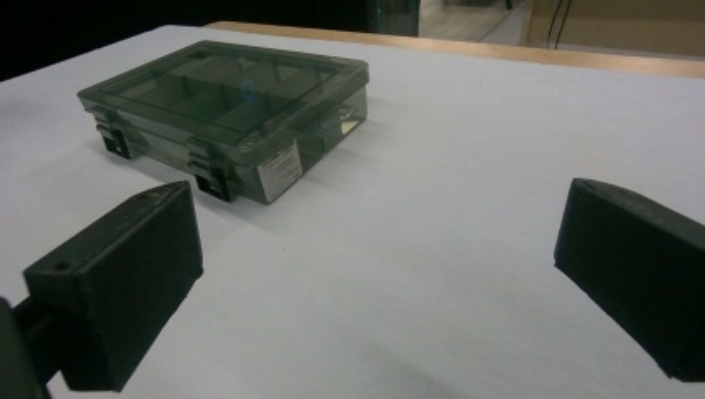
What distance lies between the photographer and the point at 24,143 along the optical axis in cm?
33.2

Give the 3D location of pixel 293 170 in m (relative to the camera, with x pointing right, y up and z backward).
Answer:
(-0.039, 0.019, -0.240)

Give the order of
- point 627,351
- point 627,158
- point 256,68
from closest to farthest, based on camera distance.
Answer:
point 627,351 → point 627,158 → point 256,68

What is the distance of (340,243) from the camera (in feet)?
0.659

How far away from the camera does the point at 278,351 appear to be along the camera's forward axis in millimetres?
156

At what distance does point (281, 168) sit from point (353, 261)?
8.0 cm

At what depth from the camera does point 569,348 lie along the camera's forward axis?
0.144 metres

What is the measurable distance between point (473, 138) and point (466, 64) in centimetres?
14.6

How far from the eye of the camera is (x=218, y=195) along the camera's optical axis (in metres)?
0.237

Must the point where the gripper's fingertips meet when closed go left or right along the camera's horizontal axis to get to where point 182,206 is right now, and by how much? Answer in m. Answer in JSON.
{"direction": "left", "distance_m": 0.047}

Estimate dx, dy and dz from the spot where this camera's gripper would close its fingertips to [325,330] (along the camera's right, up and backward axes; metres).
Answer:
(-0.021, -0.052, -0.049)

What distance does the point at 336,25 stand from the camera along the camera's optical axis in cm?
148.6

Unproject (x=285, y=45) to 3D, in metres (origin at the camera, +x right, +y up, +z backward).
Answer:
(-0.088, 0.202, -0.475)

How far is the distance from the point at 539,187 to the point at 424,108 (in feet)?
0.413

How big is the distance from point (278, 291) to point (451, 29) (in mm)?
2880

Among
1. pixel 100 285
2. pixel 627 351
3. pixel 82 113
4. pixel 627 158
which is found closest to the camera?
pixel 100 285

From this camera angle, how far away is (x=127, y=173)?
27.5cm

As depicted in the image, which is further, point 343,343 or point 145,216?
point 343,343

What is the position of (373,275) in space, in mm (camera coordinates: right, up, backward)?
(11, -38, -182)

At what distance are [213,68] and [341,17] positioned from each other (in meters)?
1.317

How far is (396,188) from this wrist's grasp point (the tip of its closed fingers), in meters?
0.123

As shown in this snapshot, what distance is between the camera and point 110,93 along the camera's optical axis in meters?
0.281

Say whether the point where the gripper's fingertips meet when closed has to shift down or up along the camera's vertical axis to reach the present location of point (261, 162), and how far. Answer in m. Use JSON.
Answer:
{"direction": "up", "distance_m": 0.028}

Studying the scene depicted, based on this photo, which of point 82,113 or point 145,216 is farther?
point 82,113

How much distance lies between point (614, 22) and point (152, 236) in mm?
1570

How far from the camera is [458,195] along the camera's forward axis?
0.222 m

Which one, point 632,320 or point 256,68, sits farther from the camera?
point 256,68
